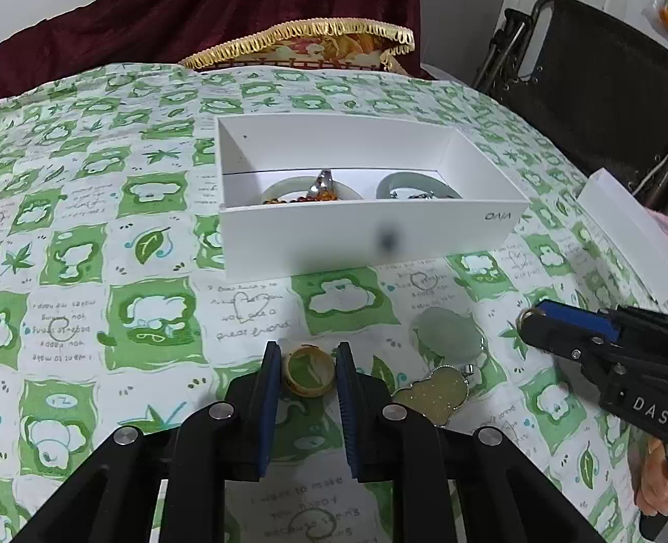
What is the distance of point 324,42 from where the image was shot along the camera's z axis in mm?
397

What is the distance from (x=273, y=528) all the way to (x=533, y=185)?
14.70 inches

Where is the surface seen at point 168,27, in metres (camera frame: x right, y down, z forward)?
(-0.207, -0.321, 0.276)

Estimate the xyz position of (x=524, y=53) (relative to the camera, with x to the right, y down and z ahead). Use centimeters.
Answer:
(54.2, -59.6, 59.6)

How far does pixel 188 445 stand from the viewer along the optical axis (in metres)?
0.060

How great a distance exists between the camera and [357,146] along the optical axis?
215 millimetres

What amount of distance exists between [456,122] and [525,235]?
20.9 cm

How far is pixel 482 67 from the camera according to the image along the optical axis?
2.180ft

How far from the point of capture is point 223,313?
0.133 m

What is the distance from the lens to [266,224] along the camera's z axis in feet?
0.411

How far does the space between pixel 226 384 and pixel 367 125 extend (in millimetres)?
185

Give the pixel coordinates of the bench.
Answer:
(67, 242)

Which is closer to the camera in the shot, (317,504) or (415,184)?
(317,504)

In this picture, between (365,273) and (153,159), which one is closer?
(365,273)

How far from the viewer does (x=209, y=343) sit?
12.3cm

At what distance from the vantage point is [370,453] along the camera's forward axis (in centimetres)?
6.7

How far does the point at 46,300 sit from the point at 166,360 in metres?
0.079

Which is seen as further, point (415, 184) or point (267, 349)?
point (415, 184)
